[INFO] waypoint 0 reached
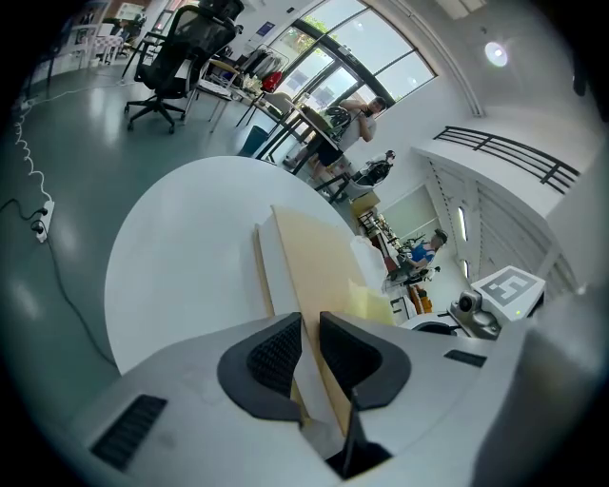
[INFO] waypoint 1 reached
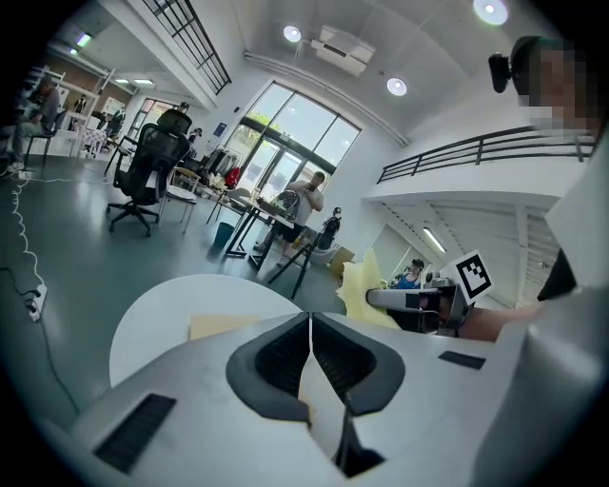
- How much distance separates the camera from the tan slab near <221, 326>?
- 21 centimeters
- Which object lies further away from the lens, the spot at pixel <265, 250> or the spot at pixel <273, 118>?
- the spot at pixel <273, 118>
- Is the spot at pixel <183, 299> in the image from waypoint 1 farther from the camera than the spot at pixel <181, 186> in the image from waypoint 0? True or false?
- true
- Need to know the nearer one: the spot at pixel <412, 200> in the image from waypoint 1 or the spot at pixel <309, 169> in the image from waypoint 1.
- the spot at pixel <412, 200> in the image from waypoint 1
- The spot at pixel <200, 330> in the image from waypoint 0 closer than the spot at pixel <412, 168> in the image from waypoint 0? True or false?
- true
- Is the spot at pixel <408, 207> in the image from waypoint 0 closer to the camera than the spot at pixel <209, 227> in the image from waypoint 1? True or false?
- false
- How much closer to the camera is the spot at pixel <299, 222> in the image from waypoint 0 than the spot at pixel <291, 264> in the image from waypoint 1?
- 254 centimeters
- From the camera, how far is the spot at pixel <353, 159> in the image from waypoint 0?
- 348 centimeters
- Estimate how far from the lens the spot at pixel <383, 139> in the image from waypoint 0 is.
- 303 centimeters
